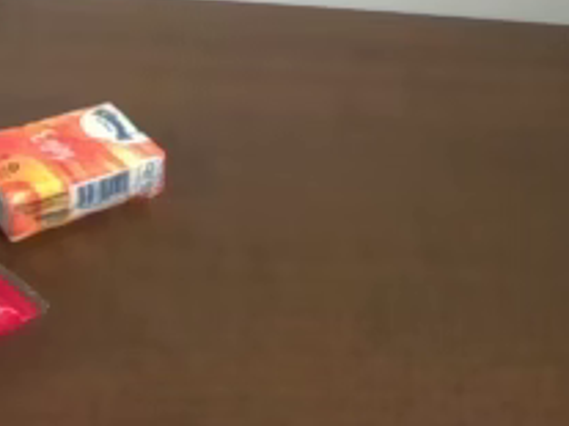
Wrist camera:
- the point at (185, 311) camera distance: 362 millimeters
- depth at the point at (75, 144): 404 millimeters
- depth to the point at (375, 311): 372 millimeters
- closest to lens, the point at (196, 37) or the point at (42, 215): The point at (42, 215)
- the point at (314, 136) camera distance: 485 millimeters
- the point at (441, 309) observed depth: 377 millimeters
